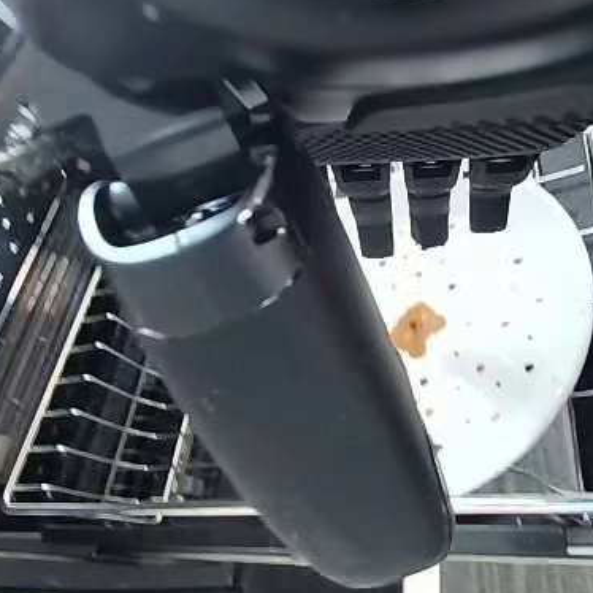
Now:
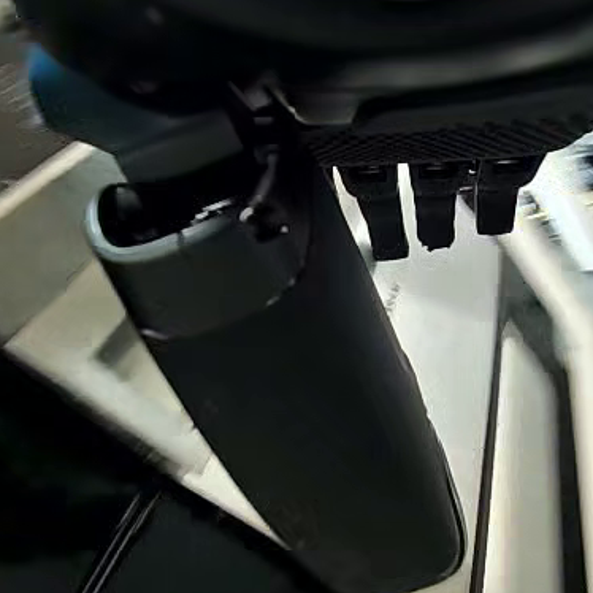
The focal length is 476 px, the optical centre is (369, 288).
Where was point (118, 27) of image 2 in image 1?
on the gripper
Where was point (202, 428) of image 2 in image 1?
on the gripper
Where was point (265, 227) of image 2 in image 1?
on the gripper
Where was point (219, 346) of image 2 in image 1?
on the gripper
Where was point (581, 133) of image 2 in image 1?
on the gripper
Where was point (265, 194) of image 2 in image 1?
on the gripper
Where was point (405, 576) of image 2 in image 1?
on the gripper
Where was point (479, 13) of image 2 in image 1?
on the gripper
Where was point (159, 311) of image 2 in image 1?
on the gripper
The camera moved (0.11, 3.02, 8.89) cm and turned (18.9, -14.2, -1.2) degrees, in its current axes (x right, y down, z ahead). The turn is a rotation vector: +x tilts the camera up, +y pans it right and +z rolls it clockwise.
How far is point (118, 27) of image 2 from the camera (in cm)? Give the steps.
Same point in image 1: it moves with the camera, so can't triangulate
Depth by eye ≈ 4.8 cm
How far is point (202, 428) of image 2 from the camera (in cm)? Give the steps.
Same point in image 1: it moves with the camera, so can't triangulate
Depth by eye ≈ 8.0 cm
